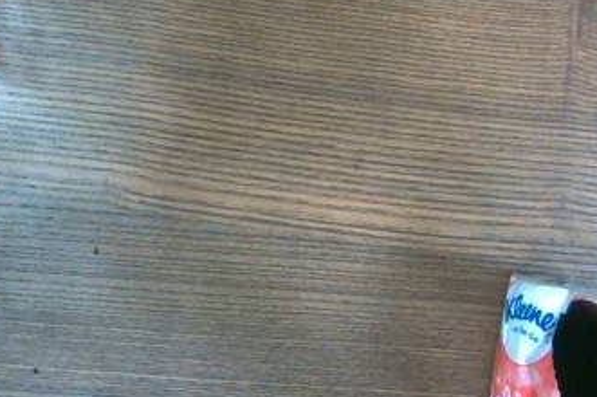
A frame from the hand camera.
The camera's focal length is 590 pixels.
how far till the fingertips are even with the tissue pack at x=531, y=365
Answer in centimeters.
5.5
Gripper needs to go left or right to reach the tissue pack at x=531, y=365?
right
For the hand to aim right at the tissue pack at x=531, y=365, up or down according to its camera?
down
